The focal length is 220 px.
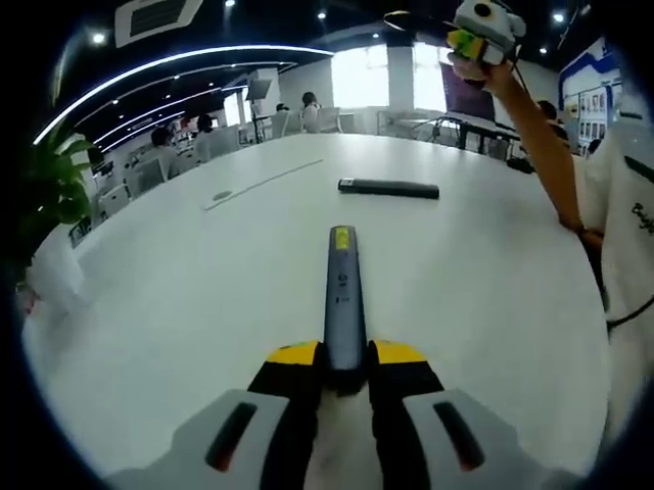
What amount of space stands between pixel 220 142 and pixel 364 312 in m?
2.710

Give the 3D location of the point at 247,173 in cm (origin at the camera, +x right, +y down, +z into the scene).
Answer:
(-22.9, -18.5, 47.0)

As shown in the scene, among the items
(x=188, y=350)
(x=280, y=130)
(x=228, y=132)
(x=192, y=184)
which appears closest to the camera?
(x=188, y=350)

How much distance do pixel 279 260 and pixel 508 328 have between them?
206 millimetres

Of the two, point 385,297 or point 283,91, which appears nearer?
point 385,297

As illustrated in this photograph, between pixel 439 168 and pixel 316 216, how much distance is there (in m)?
0.316

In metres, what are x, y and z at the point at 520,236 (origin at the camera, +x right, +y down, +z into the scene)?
(0.229, -0.016, 0.205)

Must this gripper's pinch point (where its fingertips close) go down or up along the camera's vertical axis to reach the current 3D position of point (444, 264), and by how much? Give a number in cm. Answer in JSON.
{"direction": "up", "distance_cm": 3.6}

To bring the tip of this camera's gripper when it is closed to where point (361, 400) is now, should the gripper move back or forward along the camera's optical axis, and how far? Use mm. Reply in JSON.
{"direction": "back", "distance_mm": 28}

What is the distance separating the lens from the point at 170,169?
5.392ft

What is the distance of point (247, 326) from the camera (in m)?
0.140

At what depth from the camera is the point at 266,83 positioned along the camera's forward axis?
8.479ft

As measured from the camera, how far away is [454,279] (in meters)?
0.164

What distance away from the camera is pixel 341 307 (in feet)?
0.429

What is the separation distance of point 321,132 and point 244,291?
142.15 inches

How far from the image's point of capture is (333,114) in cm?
315.4

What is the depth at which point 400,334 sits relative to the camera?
13.0cm

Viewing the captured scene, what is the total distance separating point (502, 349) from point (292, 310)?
0.155 metres

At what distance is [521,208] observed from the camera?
264mm

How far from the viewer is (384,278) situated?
0.566 feet

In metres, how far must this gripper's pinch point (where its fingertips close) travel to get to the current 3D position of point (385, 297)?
0.050

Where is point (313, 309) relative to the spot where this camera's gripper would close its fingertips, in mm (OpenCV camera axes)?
(-18, -6, 27)

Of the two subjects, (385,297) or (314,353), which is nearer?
(314,353)

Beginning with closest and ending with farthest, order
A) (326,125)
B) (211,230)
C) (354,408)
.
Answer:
1. (354,408)
2. (211,230)
3. (326,125)

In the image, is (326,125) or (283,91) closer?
(326,125)

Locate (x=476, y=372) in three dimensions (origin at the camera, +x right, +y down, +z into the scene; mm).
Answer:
(84, 77, 98)

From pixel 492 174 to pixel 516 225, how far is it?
265 millimetres
